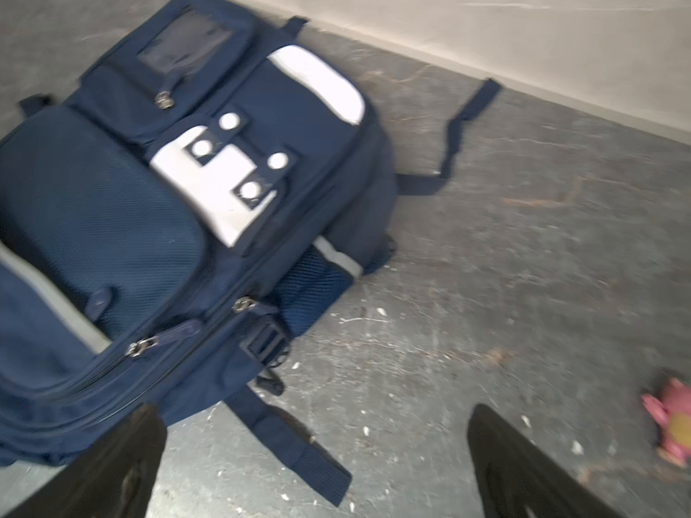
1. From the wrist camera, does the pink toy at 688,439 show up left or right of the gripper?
Right.
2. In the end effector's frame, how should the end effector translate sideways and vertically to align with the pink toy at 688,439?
12.7 inches to the right, then 7.0 inches down.
